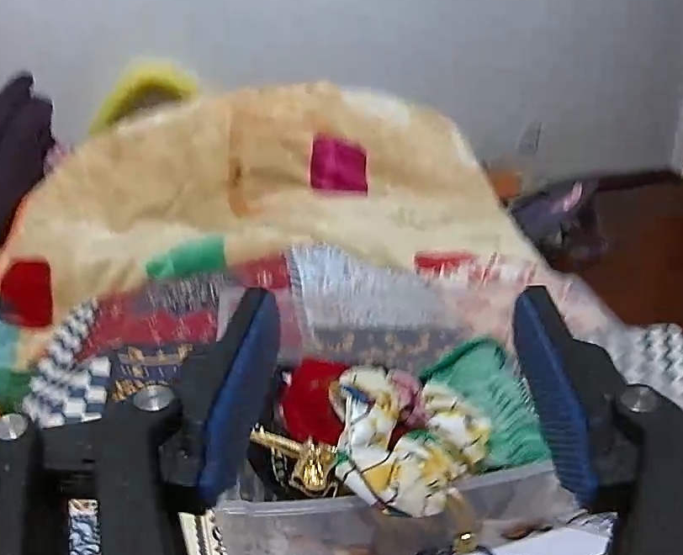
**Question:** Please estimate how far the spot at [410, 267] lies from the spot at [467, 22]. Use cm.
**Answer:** roughly 120 centimetres

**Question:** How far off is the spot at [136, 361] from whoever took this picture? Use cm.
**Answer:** It's about 37 centimetres away.

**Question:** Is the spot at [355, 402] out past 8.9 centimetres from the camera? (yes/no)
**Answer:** yes

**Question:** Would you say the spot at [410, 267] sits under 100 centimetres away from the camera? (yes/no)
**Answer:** yes

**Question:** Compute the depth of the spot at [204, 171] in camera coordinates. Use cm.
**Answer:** Looks like 68 centimetres.

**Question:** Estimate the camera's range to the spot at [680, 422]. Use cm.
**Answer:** Roughly 7 centimetres.

